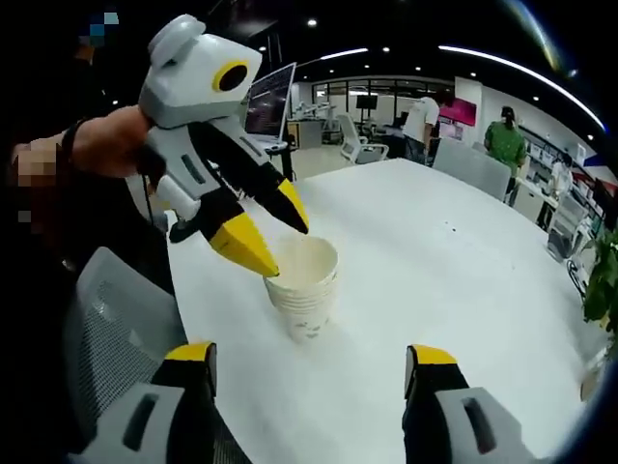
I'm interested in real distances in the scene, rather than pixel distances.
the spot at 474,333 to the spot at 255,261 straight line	32.9cm
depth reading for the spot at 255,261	12.1cm
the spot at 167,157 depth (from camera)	9.1cm
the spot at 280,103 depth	45.1cm
